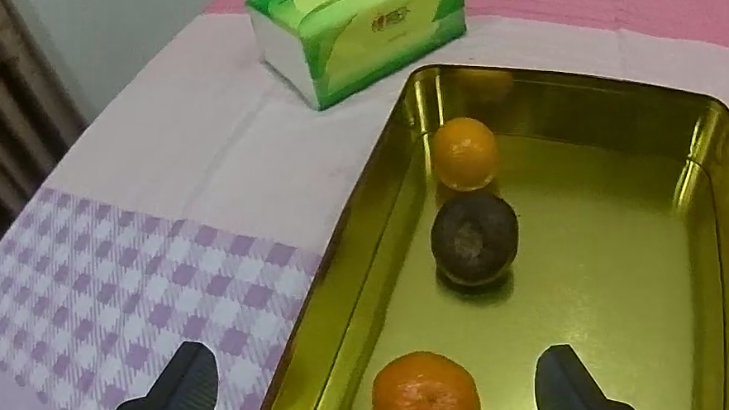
From the image, the width of the dark brown round fruit at pixel [475, 230] is estimated at 3.9 cm.
In the comparison between the dark brown round fruit at pixel [475, 230] and the green box, the closer to the camera is the dark brown round fruit.
The distance of the green box at pixel [351, 21] from the dark brown round fruit at pixel [475, 230] is about 16.6 cm.
